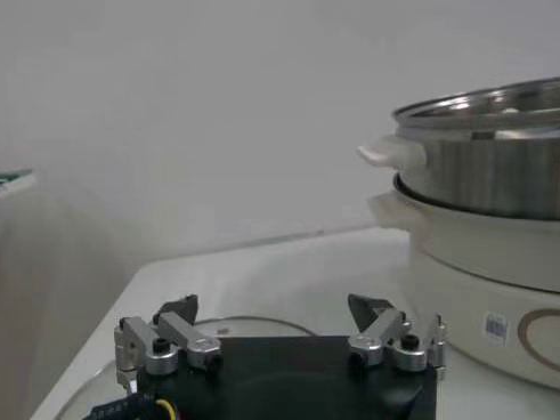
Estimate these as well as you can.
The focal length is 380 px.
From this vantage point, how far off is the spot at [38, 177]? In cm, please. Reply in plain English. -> The spot at [38, 177] is at a depth of 66.1 cm.
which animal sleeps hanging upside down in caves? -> a bat
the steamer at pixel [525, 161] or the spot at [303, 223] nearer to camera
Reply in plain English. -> Comparing the steamer at pixel [525, 161] with the spot at [303, 223], the nearer to the camera is the steamer at pixel [525, 161].
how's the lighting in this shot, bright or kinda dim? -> fairly dim and flat
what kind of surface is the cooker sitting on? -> It's on a plain white tabletop against a pale wall.
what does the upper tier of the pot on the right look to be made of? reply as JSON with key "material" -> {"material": "stainless steel"}
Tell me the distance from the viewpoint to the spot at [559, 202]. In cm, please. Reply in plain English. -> The distance from the camera to the spot at [559, 202] is 25.4 cm.
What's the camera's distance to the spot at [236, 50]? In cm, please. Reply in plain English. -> The camera is separated from the spot at [236, 50] by 61.1 cm.
